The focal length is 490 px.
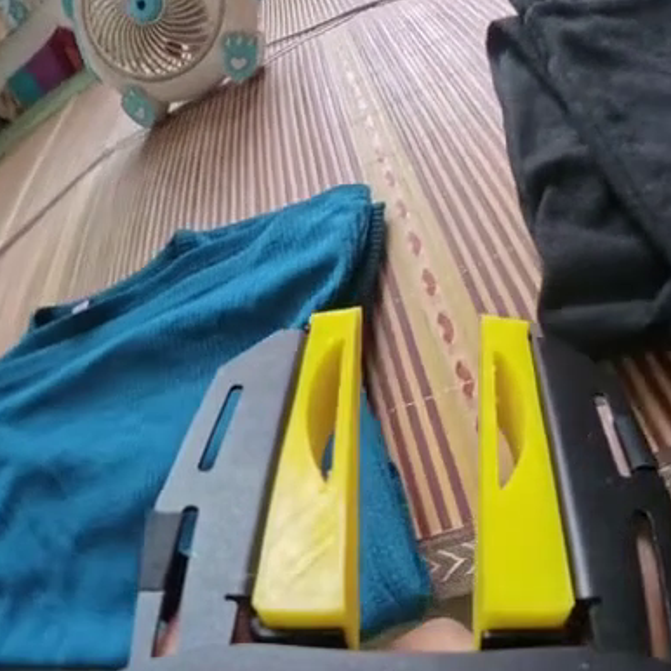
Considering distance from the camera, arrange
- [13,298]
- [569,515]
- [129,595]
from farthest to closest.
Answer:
[13,298], [129,595], [569,515]

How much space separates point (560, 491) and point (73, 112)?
1.281m

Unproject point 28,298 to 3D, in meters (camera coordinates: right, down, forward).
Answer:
(-0.377, -0.044, 0.541)

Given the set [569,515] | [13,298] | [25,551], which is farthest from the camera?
[13,298]

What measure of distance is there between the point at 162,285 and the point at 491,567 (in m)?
0.364

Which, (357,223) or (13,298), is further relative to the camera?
(13,298)

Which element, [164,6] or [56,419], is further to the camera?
[164,6]

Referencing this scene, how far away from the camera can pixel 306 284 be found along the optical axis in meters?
0.302

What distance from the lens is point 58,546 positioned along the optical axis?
0.323 m

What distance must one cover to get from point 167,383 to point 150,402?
19mm

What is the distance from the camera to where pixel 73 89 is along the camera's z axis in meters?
1.179

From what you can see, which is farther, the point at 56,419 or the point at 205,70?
the point at 205,70

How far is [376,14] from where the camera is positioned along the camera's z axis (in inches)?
20.41

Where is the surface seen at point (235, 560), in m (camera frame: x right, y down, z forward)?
(-0.016, 0.033, 0.068)

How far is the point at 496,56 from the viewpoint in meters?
0.339

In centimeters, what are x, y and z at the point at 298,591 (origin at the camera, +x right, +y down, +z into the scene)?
(-0.6, 3.6, 6.4)

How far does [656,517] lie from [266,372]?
7.8 cm

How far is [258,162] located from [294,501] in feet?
1.369

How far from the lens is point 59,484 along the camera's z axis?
1.111 ft

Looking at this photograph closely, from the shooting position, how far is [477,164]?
304 millimetres

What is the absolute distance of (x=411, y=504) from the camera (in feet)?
0.722

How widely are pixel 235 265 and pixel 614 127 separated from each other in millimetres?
264

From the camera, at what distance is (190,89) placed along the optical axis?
0.589m
